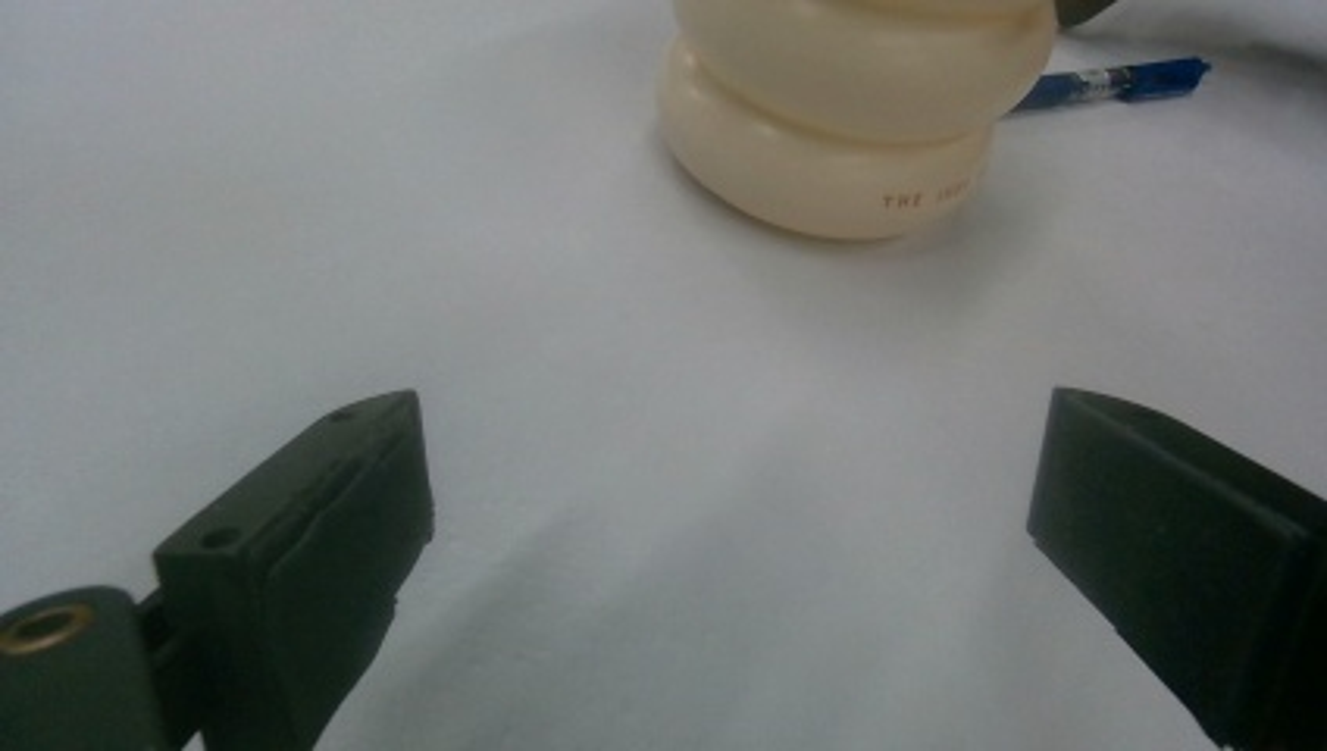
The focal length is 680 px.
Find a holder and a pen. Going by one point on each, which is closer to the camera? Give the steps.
Holder: pixel (852, 107), depth ~ 16.0 cm
Pen: pixel (1109, 82), depth ~ 27.6 cm
Compare the depths: 16.0 < 27.6
Closer: holder
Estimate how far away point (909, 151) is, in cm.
17.3
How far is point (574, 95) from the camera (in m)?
0.23
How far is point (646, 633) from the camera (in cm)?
12.5
